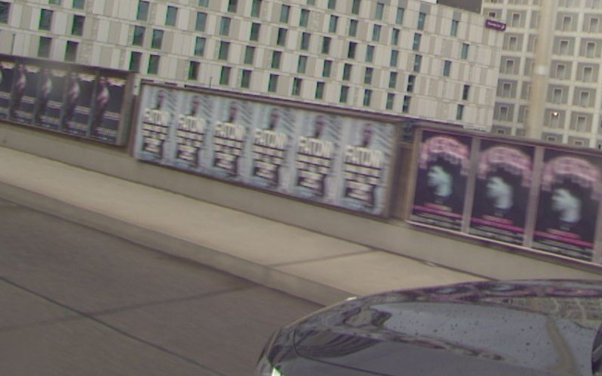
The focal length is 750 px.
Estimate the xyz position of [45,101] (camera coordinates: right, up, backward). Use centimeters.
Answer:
(-329, 114, -1072)

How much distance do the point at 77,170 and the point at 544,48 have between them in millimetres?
6156

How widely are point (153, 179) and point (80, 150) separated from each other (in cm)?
150

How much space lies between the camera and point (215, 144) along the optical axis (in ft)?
28.1

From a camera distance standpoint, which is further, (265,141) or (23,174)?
(23,174)

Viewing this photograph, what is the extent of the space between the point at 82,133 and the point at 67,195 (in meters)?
2.15

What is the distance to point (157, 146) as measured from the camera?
30.2 ft

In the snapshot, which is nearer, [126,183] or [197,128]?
[197,128]

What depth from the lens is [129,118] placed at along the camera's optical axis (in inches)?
379

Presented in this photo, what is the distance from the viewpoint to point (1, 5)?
281ft

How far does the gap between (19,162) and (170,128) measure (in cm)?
234

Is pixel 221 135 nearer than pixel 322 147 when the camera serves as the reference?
No

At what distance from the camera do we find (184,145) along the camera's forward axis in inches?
350

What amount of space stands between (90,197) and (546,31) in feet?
16.2

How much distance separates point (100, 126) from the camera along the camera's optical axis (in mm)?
9923

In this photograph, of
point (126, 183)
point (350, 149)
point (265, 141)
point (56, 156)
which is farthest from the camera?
point (56, 156)

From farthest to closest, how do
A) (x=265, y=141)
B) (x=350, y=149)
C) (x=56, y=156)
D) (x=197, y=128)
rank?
(x=56, y=156) > (x=197, y=128) > (x=265, y=141) > (x=350, y=149)

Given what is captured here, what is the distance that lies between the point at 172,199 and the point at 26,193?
1.39 metres

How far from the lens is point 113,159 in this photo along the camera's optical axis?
389 inches

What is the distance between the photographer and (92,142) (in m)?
10.2

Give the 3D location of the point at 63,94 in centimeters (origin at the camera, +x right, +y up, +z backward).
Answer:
(-298, 119, -1042)

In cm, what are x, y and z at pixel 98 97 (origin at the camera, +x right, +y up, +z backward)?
(-247, 112, -1002)

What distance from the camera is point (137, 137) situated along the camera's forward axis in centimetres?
947
